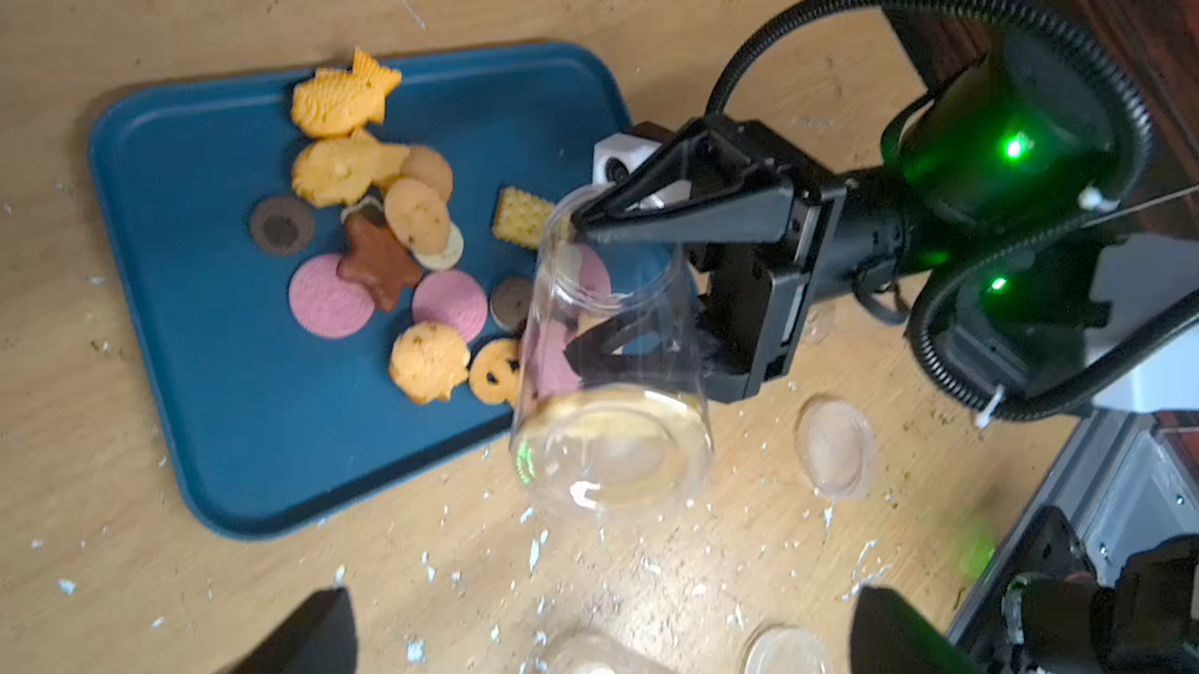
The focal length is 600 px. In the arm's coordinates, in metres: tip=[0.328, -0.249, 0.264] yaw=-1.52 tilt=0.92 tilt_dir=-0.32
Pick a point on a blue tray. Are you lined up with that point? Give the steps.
Blue tray: pixel (231, 406)
Going straight down, the gripper lands at: (383, 555)
Offset right in the picture ≈ -0.080 m
Offset up in the picture ≈ 0.065 m
Picture right, in the arm's axes = (cos(yaw), sin(yaw)) = (cos(-1.52), sin(-1.52)) = (0.051, -0.999)
Picture up, in the arm's axes = (-sin(yaw), cos(yaw)) = (0.999, 0.051)
Move = offset right · picture right + offset up · picture up = -0.080 · (0.051, -0.999) + 0.065 · (0.999, 0.051) = (0.061, 0.083) m
Target = tip + move = (0.328, -0.249) + (0.061, 0.083) = (0.389, -0.166) m
Length of the move = √(0.061² + 0.083²) = 0.103 m
Lined up (within 0.02 m)? 0.103 ≥ 0.02, so no
